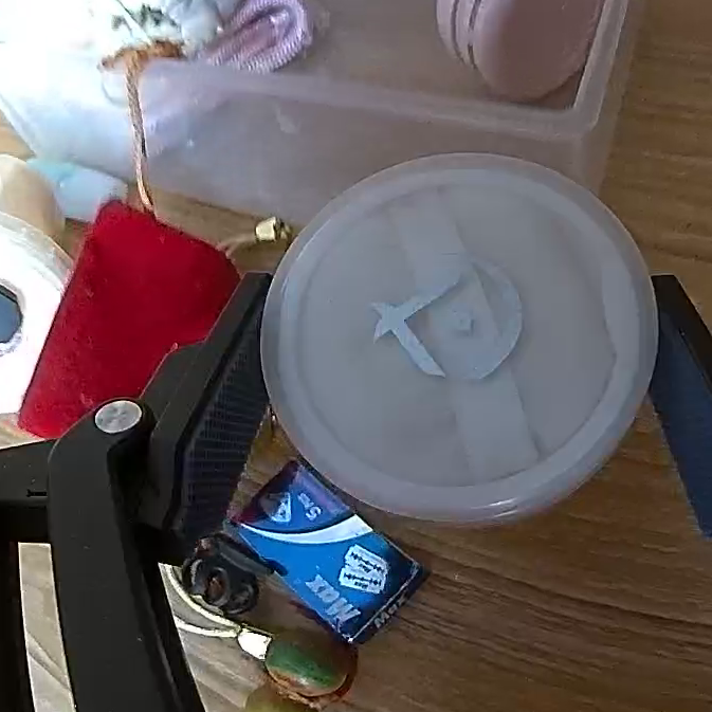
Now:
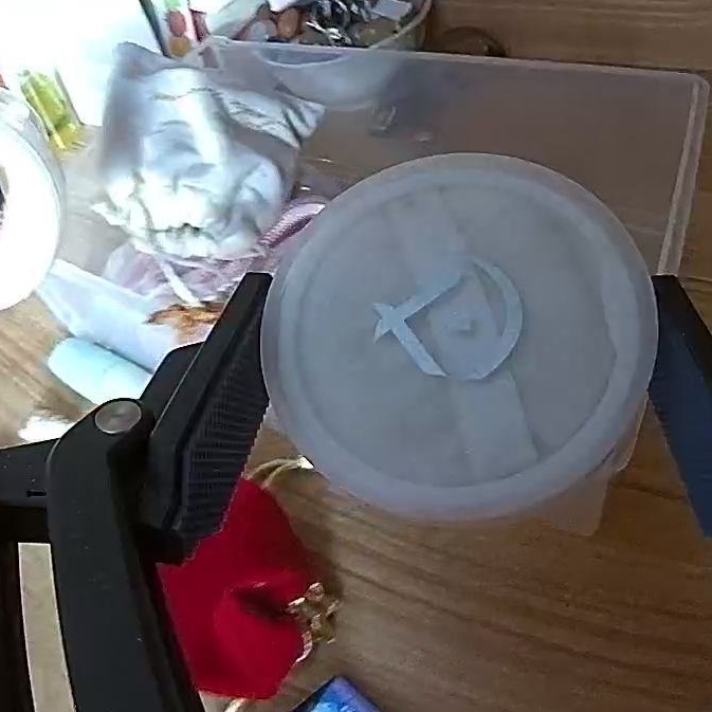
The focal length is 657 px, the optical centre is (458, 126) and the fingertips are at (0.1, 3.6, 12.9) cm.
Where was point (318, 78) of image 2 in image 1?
out of view
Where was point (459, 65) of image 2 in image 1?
out of view
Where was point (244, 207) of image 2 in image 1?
out of view
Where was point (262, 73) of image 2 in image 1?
out of view
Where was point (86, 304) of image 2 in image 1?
[47, 118]
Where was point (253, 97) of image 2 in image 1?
out of view
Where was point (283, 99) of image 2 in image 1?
out of view
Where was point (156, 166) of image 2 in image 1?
out of view
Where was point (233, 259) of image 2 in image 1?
[194, 40]
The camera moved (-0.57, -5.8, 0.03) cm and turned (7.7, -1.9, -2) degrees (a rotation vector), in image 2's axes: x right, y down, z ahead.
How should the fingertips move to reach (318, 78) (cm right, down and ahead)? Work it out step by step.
In image 1: out of view, so can't triangulate
Depth by eye ≈ 33.3 cm
Right of the camera = (x - centre x) * depth / focal length = (318 - 458) * 33.3 / 657 = -7.1 cm
Down from the camera = (y - centre y) * depth / focal length = (78 - 126) * 33.3 / 657 = -2.4 cm
Offset = (right, down, depth) - fingertips = (-7.1, -2.4, 33.3) - (0.1, 3.6, 12.9) = (-7.2, -6.0, 20.4) cm
If I closed now, would that point be between the fingertips? no
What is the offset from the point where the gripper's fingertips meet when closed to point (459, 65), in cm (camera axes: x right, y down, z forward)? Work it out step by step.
In image 1: out of view, so can't triangulate
Depth by eye ≈ 28.1 cm
Right of the camera = (x - centre x) * depth / focal length = (459 - 458) * 28.1 / 657 = 0.0 cm
Down from the camera = (y - centre y) * depth / focal length = (65 - 126) * 28.1 / 657 = -2.6 cm
Offset = (right, down, depth) - fingertips = (0.0, -2.6, 28.1) - (0.1, 3.6, 12.9) = (-0.1, -6.2, 15.2) cm
If I closed now, would that point be between the fingertips? no
